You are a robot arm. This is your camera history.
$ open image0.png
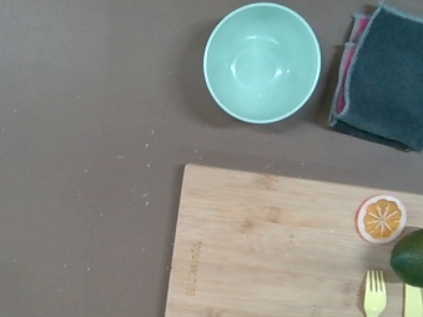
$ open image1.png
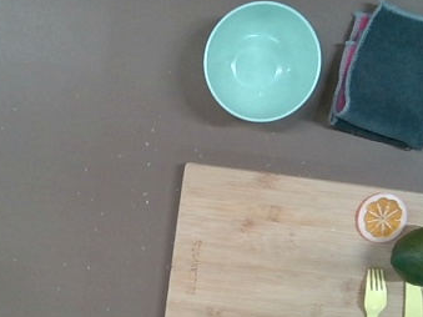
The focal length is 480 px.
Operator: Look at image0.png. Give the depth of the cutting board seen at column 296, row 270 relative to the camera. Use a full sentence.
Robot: The camera's distance to the cutting board seen at column 296, row 270 comes out to 22.5 inches.
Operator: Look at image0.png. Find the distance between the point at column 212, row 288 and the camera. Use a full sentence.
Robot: As far as I can tell, the point at column 212, row 288 is 22.3 inches from the camera.
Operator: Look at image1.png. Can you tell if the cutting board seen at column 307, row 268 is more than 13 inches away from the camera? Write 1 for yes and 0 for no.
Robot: 1
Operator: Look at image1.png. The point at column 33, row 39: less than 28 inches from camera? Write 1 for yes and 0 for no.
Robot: 1
